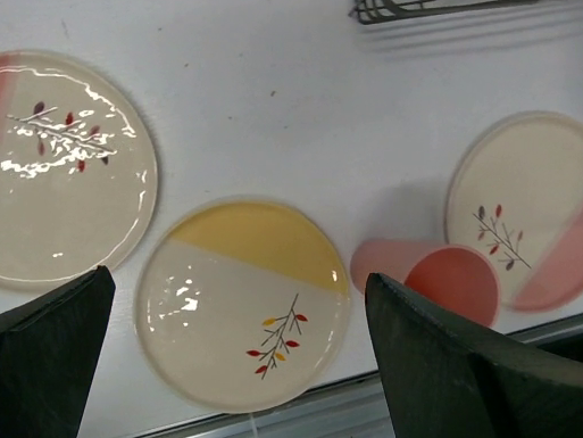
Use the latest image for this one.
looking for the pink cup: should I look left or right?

right

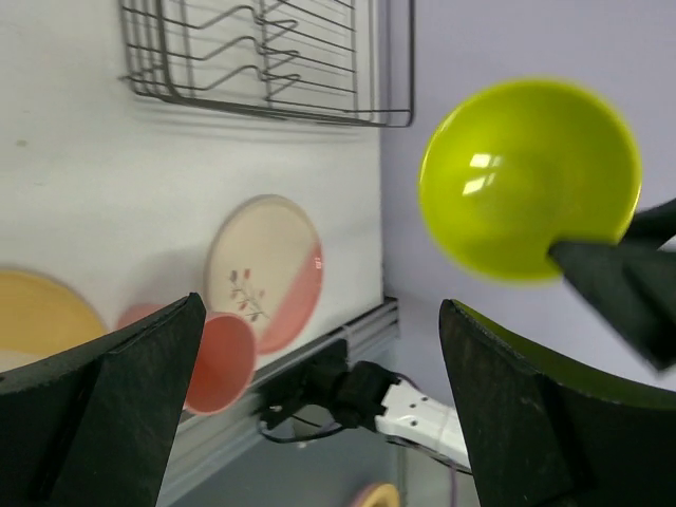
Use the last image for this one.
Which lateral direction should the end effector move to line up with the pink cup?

left

